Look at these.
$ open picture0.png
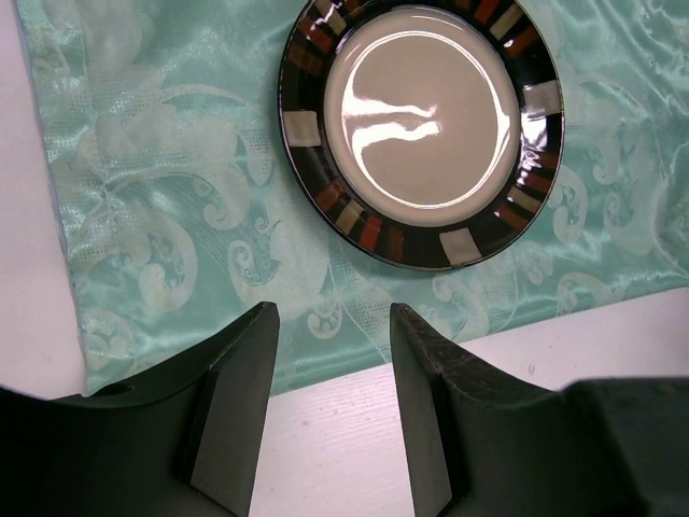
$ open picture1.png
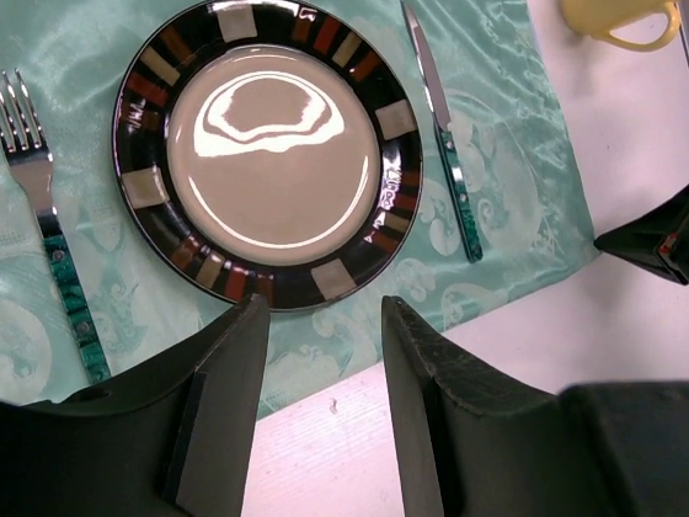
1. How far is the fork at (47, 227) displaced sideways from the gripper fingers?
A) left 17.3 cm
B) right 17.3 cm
A)
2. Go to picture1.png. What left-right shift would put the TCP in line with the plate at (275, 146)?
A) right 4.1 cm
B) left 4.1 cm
B)
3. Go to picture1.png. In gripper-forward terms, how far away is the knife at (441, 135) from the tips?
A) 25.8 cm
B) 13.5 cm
A)
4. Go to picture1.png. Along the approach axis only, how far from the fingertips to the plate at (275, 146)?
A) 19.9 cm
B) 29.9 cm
A)
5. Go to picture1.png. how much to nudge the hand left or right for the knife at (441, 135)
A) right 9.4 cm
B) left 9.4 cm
A)
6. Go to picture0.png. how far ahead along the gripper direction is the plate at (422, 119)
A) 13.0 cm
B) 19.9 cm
B)
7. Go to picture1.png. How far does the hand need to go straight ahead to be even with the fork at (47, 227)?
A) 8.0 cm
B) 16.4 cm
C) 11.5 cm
C)
